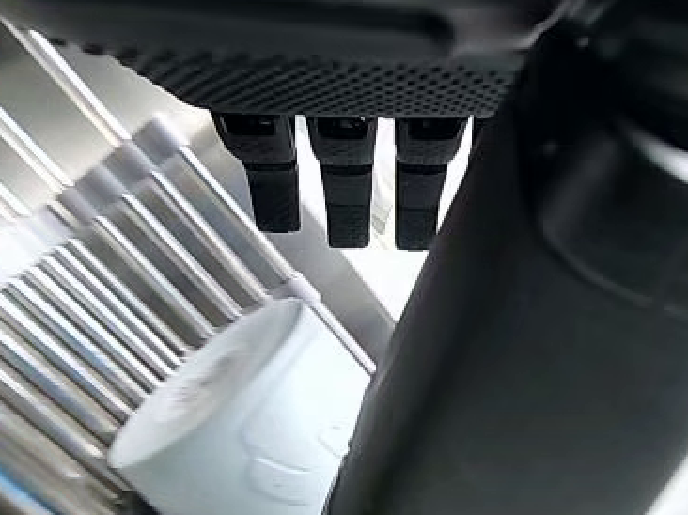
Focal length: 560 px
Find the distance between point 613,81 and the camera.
approx. 4.8 cm
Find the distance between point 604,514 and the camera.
approx. 6.2 cm
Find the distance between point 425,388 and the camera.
approx. 6.1 cm
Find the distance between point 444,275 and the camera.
approx. 5.9 cm
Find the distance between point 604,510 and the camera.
approx. 6.2 cm
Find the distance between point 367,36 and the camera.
approx. 5.3 cm
